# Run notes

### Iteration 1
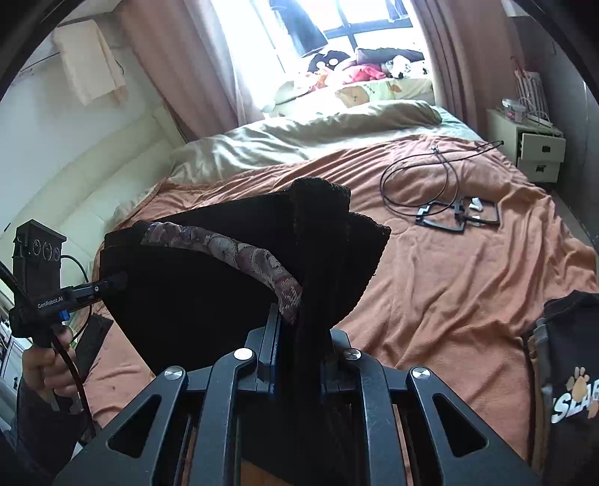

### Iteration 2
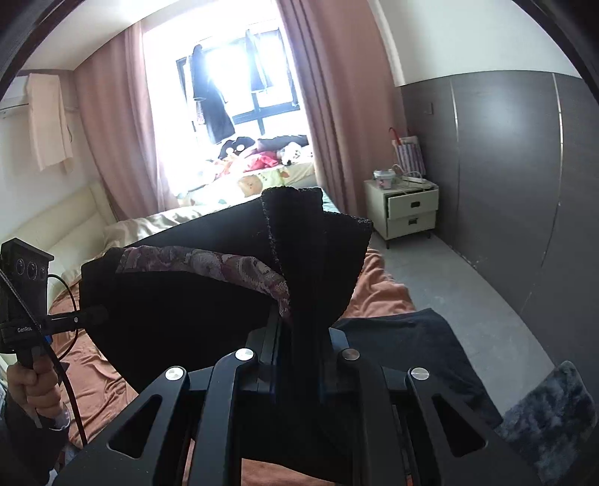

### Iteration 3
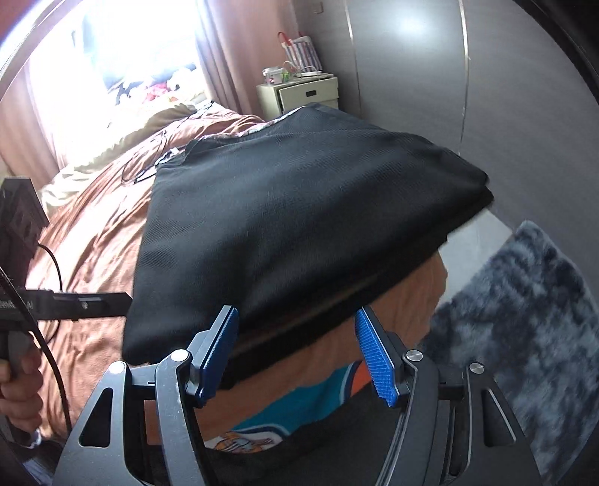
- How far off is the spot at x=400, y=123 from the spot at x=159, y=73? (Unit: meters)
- 1.936 m
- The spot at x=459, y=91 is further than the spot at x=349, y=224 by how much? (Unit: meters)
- 0.613 m
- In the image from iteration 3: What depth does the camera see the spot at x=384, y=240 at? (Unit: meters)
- 0.138 m
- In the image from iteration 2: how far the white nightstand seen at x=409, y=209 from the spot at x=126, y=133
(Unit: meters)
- 2.211 m
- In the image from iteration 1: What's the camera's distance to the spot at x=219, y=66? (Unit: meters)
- 1.077 m
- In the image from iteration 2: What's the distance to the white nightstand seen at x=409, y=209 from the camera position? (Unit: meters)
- 1.440 m
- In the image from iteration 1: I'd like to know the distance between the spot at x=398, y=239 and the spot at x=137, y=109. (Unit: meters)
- 1.863 m
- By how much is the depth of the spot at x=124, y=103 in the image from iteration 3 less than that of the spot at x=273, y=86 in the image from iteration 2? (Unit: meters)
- 0.593 m
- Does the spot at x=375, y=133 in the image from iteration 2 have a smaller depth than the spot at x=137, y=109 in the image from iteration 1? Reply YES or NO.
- NO
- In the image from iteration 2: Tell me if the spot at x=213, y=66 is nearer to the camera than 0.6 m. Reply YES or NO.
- NO
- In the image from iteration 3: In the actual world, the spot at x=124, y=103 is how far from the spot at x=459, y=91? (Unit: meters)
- 2.326 m
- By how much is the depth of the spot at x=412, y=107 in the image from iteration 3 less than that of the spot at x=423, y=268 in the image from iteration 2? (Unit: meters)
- 0.275 m
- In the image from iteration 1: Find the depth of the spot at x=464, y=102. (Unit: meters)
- 0.907 m
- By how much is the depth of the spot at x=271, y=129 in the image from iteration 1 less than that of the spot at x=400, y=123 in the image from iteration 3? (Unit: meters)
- 0.323 m
